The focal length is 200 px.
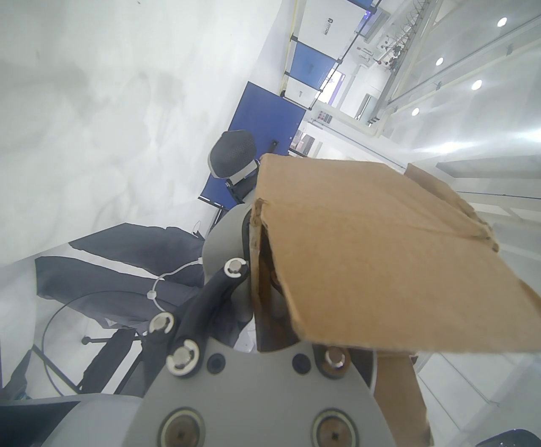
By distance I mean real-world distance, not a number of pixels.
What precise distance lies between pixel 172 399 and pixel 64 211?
21.2 cm

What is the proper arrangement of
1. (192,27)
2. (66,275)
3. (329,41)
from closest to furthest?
(192,27)
(66,275)
(329,41)

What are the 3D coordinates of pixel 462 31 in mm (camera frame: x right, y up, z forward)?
(3999, 3836, 3428)

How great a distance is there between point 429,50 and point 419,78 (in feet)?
2.010

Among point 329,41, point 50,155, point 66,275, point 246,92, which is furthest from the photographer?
point 329,41

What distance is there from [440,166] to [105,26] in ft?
20.228

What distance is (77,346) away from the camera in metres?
1.441

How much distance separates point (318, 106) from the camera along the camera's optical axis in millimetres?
5231

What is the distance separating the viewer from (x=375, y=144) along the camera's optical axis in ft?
17.228

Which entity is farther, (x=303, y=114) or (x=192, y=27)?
(x=303, y=114)

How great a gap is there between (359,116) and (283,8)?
390.2cm

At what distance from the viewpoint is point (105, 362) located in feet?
3.577

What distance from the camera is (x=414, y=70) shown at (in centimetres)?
457.7

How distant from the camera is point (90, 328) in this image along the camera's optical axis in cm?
154.0

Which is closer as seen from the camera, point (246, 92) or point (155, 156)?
point (155, 156)

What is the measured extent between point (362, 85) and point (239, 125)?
6552 mm

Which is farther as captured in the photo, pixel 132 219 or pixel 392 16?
pixel 392 16

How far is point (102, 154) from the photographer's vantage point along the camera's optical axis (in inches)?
7.67

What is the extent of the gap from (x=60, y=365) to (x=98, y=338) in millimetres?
342

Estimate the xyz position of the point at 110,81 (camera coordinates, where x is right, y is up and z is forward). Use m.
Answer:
(-0.132, 0.123, 0.165)

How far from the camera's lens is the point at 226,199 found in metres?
0.673

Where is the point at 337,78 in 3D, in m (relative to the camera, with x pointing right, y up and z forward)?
(2.064, 3.962, 5.389)

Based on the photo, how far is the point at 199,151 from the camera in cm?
45.4
